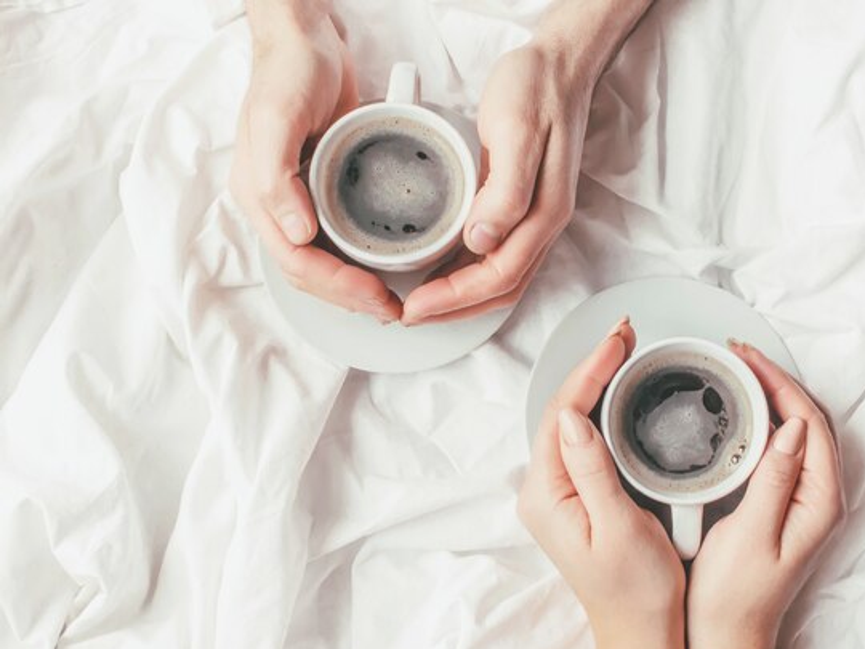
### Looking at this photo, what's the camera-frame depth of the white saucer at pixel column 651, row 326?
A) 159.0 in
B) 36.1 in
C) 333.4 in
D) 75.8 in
B

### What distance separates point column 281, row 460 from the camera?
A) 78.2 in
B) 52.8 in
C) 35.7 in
C

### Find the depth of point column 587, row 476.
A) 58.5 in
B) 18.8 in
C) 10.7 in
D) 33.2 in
D

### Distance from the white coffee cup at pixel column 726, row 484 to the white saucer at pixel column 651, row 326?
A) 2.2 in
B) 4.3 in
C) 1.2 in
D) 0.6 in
B

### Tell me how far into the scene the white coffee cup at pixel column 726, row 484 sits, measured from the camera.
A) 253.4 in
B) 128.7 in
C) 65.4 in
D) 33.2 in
D

